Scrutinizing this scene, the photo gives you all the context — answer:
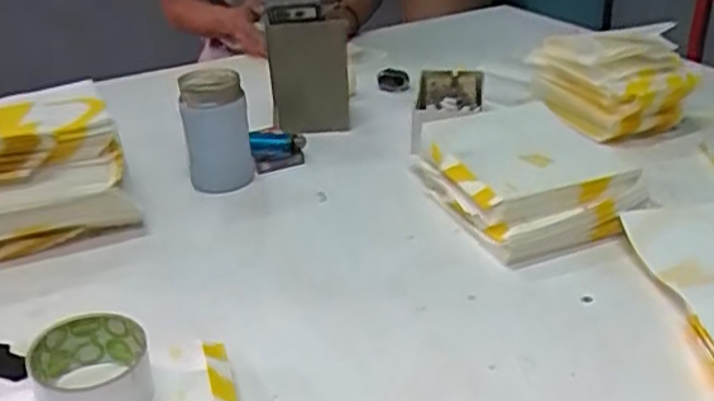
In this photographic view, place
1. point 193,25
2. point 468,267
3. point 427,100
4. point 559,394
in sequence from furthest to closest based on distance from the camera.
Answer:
point 193,25
point 427,100
point 468,267
point 559,394

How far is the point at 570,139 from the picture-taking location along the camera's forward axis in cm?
84.1

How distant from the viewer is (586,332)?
2.103 feet

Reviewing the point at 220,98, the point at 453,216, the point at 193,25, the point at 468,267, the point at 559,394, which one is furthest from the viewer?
the point at 193,25

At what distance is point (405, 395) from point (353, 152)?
0.49m

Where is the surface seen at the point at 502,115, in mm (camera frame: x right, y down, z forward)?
(171, -100, 881)

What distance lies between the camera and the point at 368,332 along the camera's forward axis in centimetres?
65.3

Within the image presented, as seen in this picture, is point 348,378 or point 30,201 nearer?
point 348,378

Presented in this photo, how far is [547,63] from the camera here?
3.457ft

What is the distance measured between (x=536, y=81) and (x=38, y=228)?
695 mm

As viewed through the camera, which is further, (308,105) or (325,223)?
(308,105)

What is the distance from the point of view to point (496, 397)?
22.48 inches

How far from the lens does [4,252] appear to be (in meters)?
0.80

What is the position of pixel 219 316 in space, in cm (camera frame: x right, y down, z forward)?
(-13.8, 11.7, 73.9)

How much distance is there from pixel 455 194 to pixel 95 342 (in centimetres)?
42.4

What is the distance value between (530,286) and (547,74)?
458 mm

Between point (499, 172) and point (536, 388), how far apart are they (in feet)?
1.04

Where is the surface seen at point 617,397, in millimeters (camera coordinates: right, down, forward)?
(198, 150, 567)

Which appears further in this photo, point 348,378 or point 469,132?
point 469,132

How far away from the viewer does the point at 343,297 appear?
70.5 centimetres

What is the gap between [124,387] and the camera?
51.5 cm

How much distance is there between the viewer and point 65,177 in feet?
2.63

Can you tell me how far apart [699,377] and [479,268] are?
0.22 m
